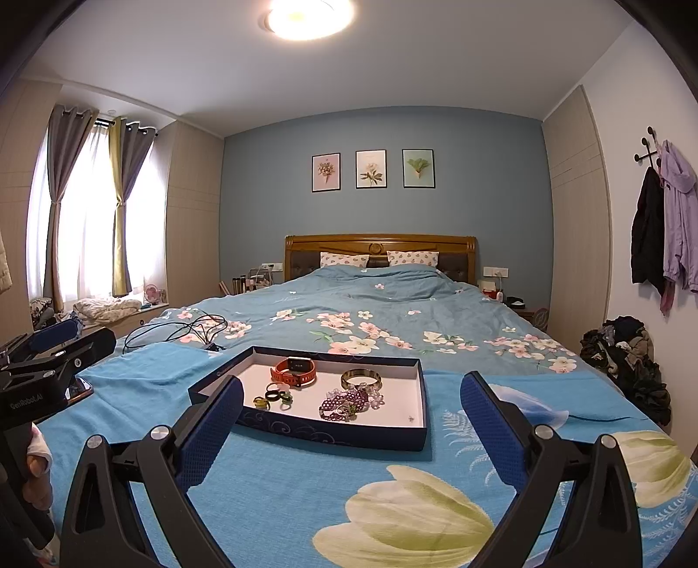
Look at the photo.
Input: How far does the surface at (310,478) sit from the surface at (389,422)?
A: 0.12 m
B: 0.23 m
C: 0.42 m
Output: A: 0.12 m
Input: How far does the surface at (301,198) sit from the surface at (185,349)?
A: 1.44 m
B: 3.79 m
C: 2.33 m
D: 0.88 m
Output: C: 2.33 m
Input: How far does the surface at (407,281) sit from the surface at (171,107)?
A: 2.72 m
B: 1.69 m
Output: A: 2.72 m
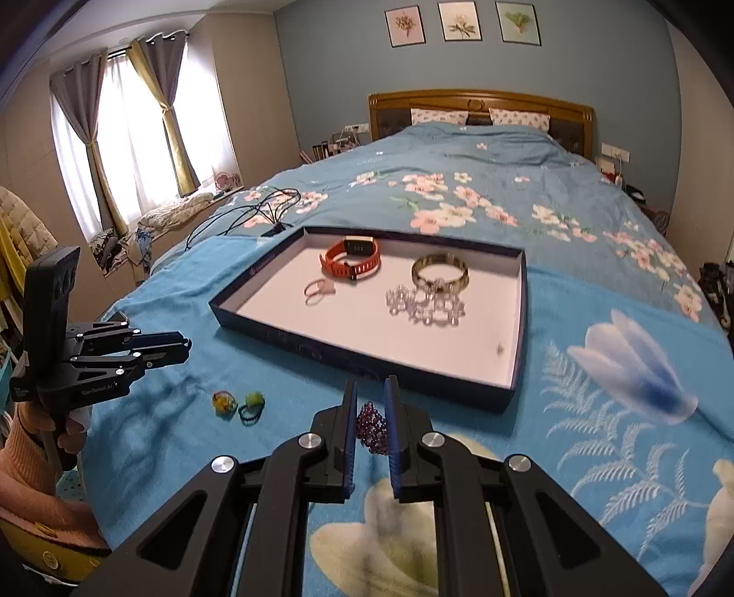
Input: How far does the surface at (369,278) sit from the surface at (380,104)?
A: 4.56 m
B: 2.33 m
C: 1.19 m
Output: B: 2.33 m
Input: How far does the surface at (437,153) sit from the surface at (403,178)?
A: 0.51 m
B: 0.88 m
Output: A: 0.51 m
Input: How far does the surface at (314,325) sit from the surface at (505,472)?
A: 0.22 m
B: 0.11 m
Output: A: 0.22 m
